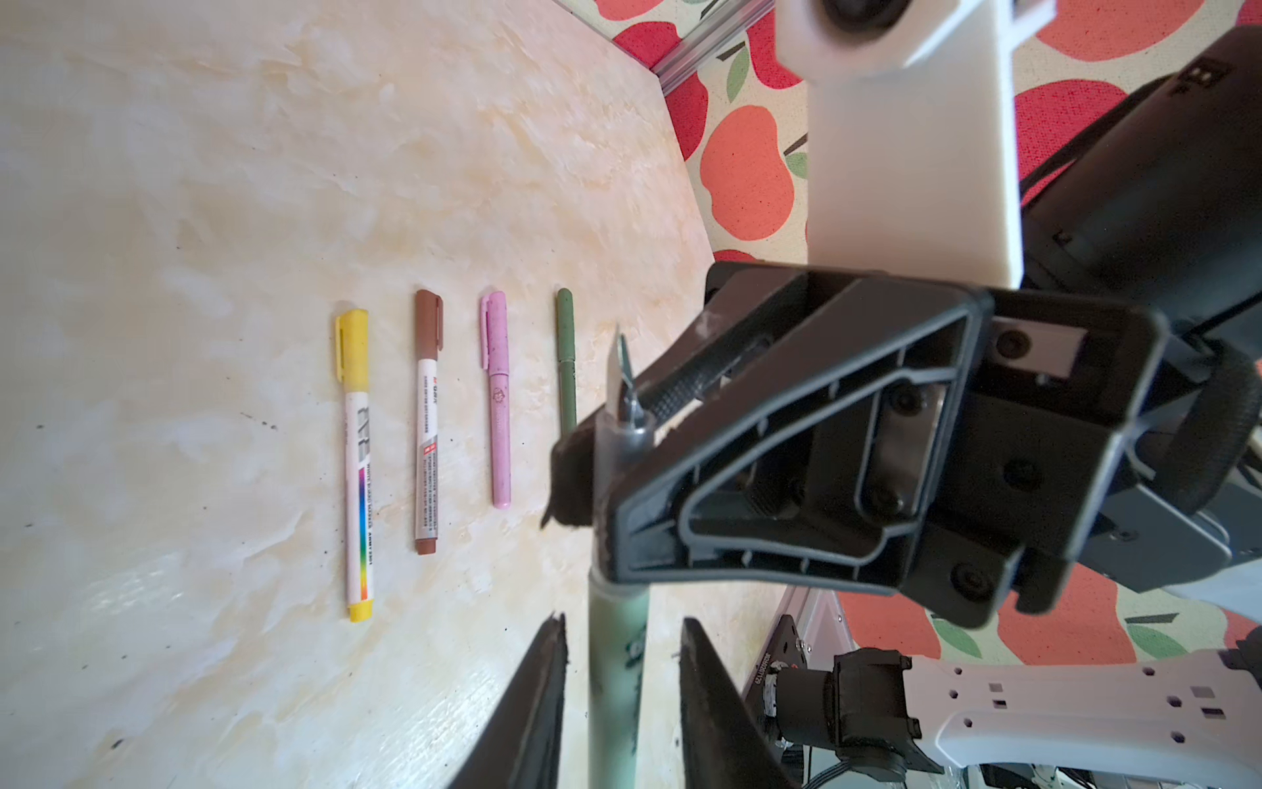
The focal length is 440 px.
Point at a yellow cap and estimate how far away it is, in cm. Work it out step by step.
Location: (352, 321)
Edges: (351, 310), (352, 390)
Size in pixels = √((352 - 351)² + (390 - 310)²) = 80 px
Real size ≈ 3.9 cm
Distance = focal length × real size / size in pixels = 440 × 3.9 / 80 = 21.4 cm
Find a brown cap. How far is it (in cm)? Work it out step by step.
Location: (427, 300)
Edges: (428, 290), (428, 358)
Size in pixels = 358 - 290 = 68 px
Real size ≈ 3.9 cm
Distance = focal length × real size / size in pixels = 440 × 3.9 / 68 = 25.2 cm
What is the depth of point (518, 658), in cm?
26.4
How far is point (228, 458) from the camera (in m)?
0.18
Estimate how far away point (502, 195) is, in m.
0.35
